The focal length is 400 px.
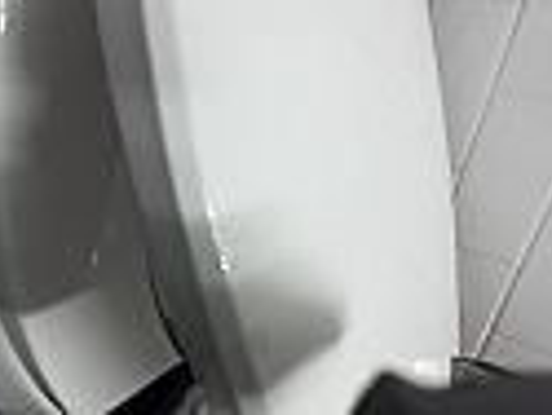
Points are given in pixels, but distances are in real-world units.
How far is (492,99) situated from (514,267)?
0.548 feet

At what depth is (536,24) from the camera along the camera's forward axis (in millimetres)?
368

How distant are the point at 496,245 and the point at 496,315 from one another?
0.08 meters

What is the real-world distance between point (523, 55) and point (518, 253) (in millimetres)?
188

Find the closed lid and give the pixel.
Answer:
(328, 165)

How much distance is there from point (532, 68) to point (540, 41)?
0.073 ft

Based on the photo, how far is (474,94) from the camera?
1.316 feet

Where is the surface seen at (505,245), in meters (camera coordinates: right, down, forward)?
(0.229, 0.038, 0.408)

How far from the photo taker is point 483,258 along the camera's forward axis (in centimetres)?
42.0

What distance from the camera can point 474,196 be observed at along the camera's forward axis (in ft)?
1.36

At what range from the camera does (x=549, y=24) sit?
1.196ft

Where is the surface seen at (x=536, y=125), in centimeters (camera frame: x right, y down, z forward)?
(23.9, -7.5, 38.1)

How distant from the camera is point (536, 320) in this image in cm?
40.7

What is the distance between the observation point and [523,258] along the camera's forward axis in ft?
1.32

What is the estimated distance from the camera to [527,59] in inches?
14.81
